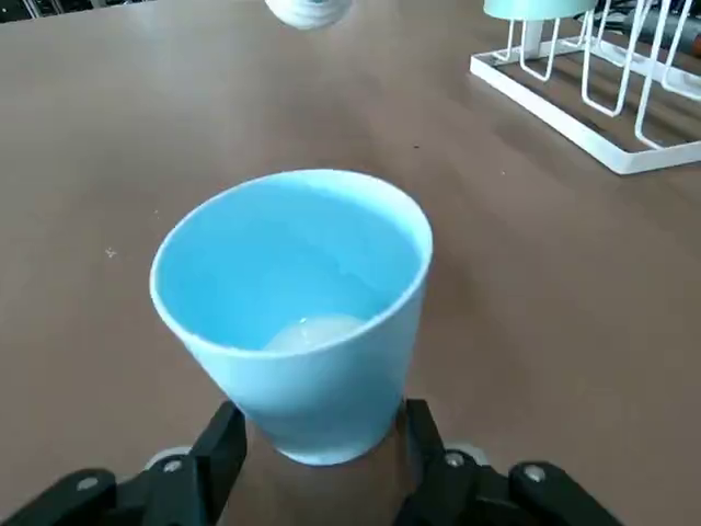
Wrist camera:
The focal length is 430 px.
Q1. What distance is the blue ceramic cup located at [295, 317] from the camera at (millimeters)? Digits only.
A1. 172

Q2. What is the distance between the camera and pixel [494, 489] (millimeters)? Digits only.
A2. 100

Q3. I need the actual distance from pixel [39, 382] to the blue ceramic cup located at [295, 317], not the on-screen one. (in millimeters) Digits only.
A3. 125

Q4. Pixel [594, 124] vs pixel [570, 414], which is nearer the lens?
A4. pixel [570, 414]

